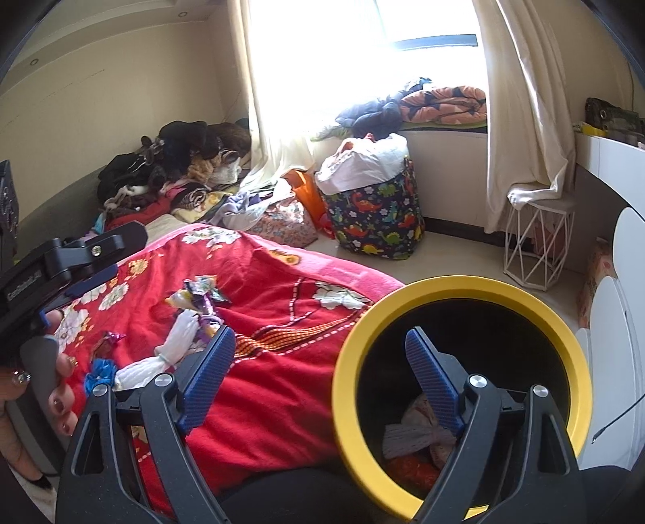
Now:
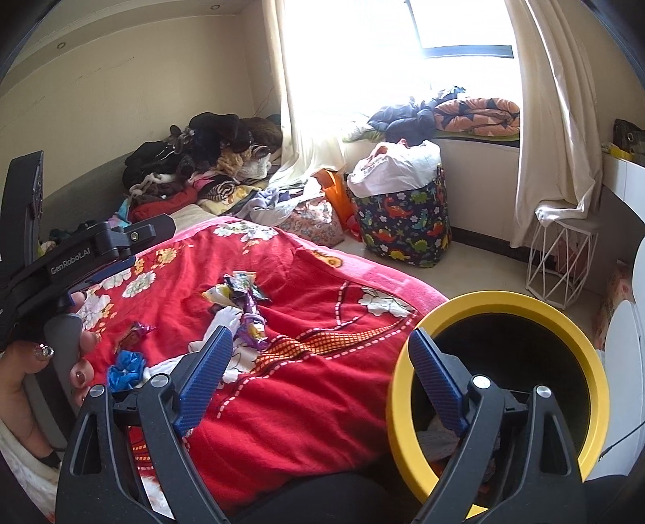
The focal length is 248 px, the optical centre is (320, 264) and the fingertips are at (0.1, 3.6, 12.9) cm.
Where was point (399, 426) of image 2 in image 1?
[340, 423]
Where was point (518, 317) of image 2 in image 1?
[487, 302]
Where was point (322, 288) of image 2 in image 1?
[278, 286]
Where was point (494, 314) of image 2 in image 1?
[458, 300]
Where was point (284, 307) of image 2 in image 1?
[243, 307]
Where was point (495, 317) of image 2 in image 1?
[461, 302]
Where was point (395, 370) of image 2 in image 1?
[337, 362]
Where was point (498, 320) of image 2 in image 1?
[465, 306]
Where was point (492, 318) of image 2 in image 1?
[457, 303]
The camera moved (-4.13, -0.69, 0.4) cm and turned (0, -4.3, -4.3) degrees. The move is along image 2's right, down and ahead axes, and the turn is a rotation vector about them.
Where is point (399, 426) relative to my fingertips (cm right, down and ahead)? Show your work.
In image 1: (340, 423)
Lens distortion: too large to triangulate
Depth ~ 14.8 cm
Right of the camera ~ 5.8 cm
Down from the camera ~ 11.9 cm
Offset = (right, down, depth) - fingertips = (5.8, 11.9, 14.8) - (0.1, 3.6, 12.9) = (5.7, 8.3, 1.9) cm
Between the fingers? no
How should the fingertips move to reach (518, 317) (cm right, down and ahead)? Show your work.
In image 1: (487, 302)
Lens distortion: too large to triangulate
Depth ~ 22.9 cm
Right of the camera ~ 24.6 cm
Down from the camera ~ 6.5 cm
Offset = (right, down, depth) - fingertips = (24.6, 6.5, 22.9) - (0.1, 3.6, 12.9) = (24.5, 2.9, 10.0) cm
Between the fingers? no
